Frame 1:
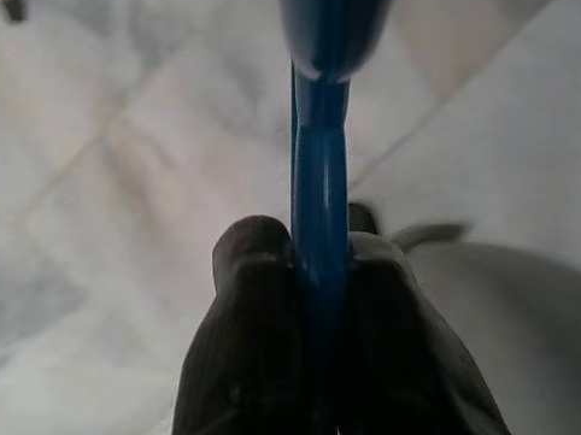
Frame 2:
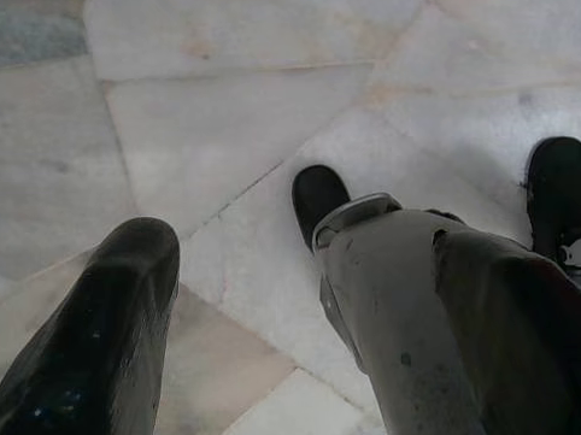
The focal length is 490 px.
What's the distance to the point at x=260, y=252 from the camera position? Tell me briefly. It's 64.7 centimeters away.
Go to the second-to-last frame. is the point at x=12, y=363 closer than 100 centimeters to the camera Yes.
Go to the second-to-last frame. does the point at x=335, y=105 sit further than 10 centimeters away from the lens No.
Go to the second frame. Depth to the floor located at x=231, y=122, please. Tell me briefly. Around 62.3 centimeters.
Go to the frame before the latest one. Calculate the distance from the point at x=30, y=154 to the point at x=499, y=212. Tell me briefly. About 61.0 centimeters apart.
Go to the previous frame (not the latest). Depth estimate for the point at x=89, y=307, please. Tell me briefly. It's 63.4 centimeters away.
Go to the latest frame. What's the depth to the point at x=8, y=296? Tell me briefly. It's 65.5 centimeters away.
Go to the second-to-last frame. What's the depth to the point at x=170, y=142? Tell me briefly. Around 62.4 centimeters.
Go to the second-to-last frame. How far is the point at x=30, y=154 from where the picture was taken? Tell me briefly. The camera is 62.2 centimeters from the point at x=30, y=154.
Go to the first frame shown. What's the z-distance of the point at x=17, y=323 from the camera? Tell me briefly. Roughly 63.4 centimeters from the viewpoint.
